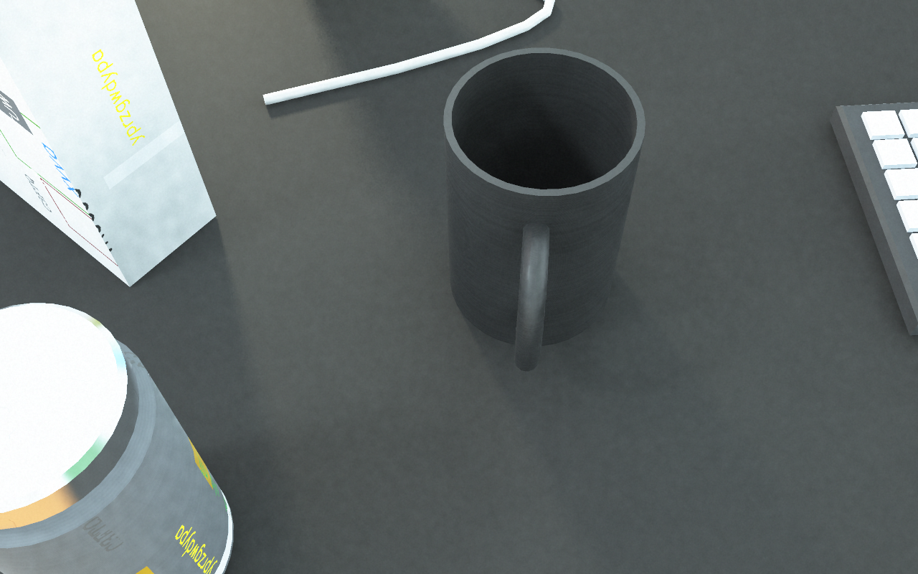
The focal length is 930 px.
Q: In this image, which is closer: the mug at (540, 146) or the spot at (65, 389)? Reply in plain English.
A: In this photo, of the mug at (540, 146) and the spot at (65, 389), the one closer to the camera is the spot at (65, 389).
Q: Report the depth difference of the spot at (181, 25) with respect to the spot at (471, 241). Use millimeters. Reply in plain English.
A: In this image, the spot at (181, 25) is behind the spot at (471, 241) by roughly 166 mm.
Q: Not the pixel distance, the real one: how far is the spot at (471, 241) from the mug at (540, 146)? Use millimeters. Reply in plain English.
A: A straight line from the spot at (471, 241) to the mug at (540, 146) would be 68 mm long.
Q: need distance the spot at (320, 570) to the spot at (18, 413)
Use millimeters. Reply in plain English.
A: Measured in 3D, the distance from the spot at (320, 570) to the spot at (18, 413) is 147 mm.
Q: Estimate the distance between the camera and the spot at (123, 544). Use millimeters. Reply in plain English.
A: The spot at (123, 544) is at a depth of 280 mm.
